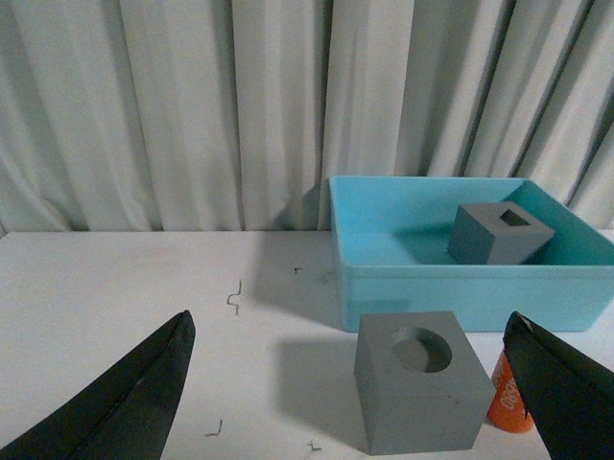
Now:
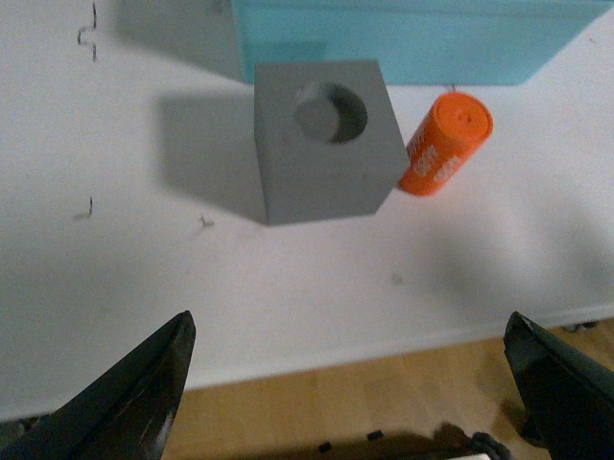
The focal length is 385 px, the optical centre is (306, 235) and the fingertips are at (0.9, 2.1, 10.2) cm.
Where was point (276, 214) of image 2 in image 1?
[378, 443]
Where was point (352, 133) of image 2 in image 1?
[441, 365]
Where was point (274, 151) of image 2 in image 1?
[379, 378]
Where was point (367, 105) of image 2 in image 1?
[450, 344]
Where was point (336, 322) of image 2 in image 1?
out of view
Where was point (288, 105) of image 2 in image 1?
[387, 343]
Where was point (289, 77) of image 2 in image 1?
[386, 322]
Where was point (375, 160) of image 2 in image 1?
[465, 387]
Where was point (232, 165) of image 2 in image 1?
[337, 397]
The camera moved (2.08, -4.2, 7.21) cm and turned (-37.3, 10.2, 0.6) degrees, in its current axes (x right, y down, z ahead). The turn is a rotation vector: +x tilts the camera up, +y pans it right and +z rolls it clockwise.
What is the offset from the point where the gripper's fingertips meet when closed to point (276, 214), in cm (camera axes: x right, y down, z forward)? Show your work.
Match in image 1: (378, 443)
Lens distortion: too large to triangulate
Estimated depth ≈ 27.6 cm
Right of the camera = (x - centre x) * depth / focal length = (276 - 306) * 27.6 / 385 = -2.2 cm
Down from the camera = (y - centre y) * depth / focal length = (214 - 235) * 27.6 / 385 = -1.5 cm
From the fingertips = (right, down, depth) - fingertips = (-2.2, -1.5, 27.6) - (0.9, 2.1, 10.2) = (-3.1, -3.6, 17.4) cm
Between the fingers? no
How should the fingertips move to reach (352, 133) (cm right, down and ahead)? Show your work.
Match in image 1: (441, 365)
Lens distortion: small, but the shift is too small to rely on once the turn is undone
Estimated depth ≈ 25.9 cm
Right of the camera = (x - centre x) * depth / focal length = (352 - 306) * 25.9 / 385 = 3.1 cm
Down from the camera = (y - centre y) * depth / focal length = (133 - 235) * 25.9 / 385 = -6.9 cm
From the fingertips = (right, down, depth) - fingertips = (3.1, -6.9, 25.9) - (0.9, 2.1, 10.2) = (2.2, -9.0, 15.7) cm
Between the fingers? no
